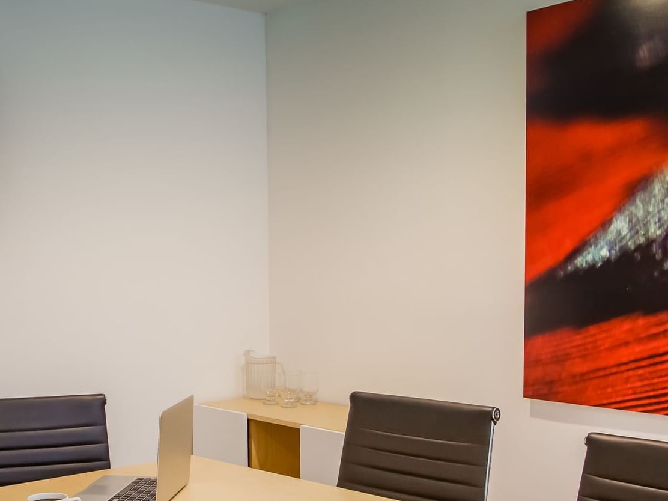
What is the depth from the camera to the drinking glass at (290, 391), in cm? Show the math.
Edge pixels: (285, 370), (287, 408)
True size across the line of sight ≈ 19.3 cm
Size in pixels = √((287 - 285)² + (408 - 370)²) = 38 px
Focal length ≈ 860 px
Depth = focal length · true size / size in pixels = 860 · 19.3 / 38 = 436.8 cm
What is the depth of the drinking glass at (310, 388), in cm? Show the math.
Edge pixels: (309, 371), (308, 405)
True size across the line of sight ≈ 17.8 cm
Size in pixels = √((309 - 308)² + (405 - 371)²) = 34 px
Depth = focal length · true size / size in pixels = 860 · 17.8 / 34 = 450.2 cm
